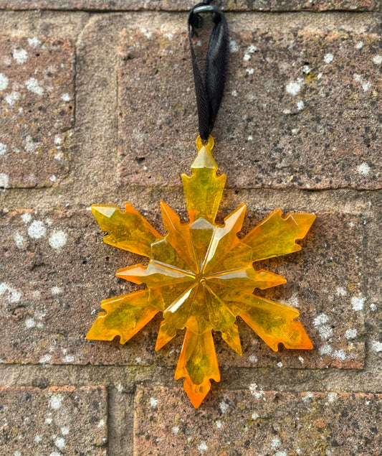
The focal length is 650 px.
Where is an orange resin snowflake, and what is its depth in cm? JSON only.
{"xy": [201, 276], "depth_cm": 26.3}
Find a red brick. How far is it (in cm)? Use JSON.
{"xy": [259, 111], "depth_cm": 27.5}
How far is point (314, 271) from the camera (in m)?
0.273
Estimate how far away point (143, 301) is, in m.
0.268
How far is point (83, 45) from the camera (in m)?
0.280
